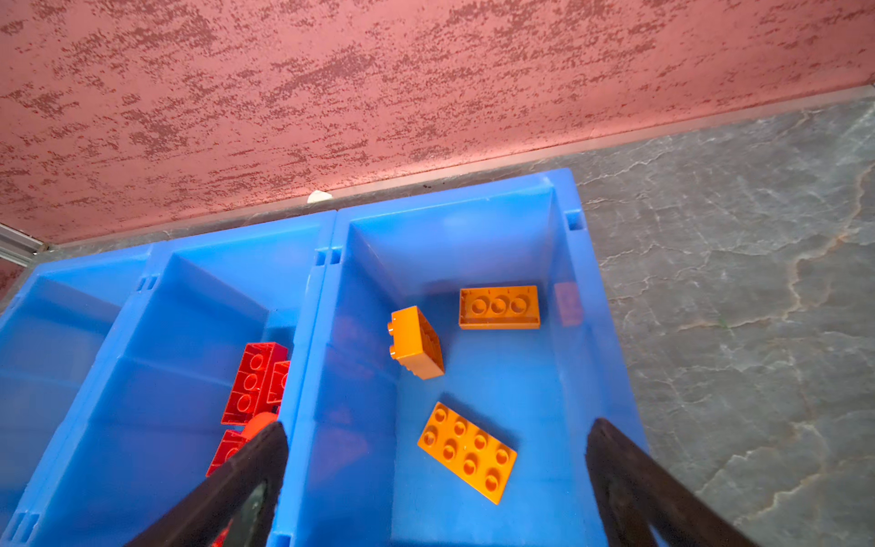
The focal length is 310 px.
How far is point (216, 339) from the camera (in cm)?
26.8
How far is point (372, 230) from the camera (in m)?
0.21
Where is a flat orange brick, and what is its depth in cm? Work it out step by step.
Location: (467, 452)
Opposite edges: (454, 473), (482, 430)
Apparent span = √((482 − 454)² + (473 − 430)²) = 51 px
Real span ≈ 3.3 cm
Distance from the camera = focal length × real span ÷ apparent span = 310 × 3.3 ÷ 51 = 20.1 cm
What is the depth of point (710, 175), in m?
0.28
